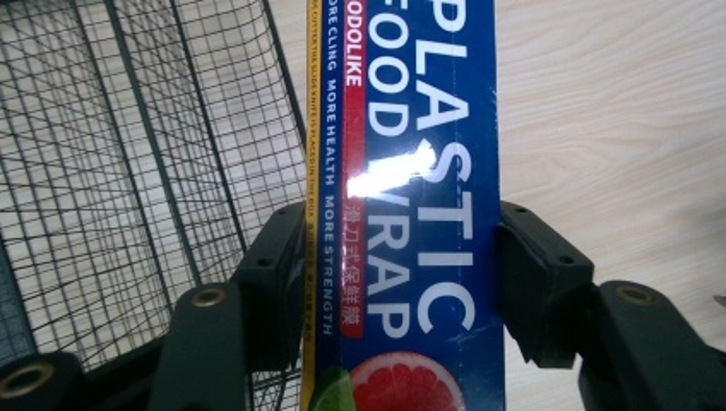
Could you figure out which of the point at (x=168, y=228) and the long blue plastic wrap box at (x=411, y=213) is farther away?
The point at (x=168, y=228)
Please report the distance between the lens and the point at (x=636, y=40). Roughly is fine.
37 cm
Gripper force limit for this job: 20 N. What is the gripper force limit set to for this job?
The gripper force limit is 20 N.
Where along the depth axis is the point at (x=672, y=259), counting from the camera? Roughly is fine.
38 cm
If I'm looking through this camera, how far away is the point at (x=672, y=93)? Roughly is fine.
37 cm
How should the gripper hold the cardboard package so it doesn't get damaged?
Gently, without crushing its sides.
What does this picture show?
A black gripper holds a blue box of plastic food wrap above a light wood-grain surface, with a dark wire basket to the left.
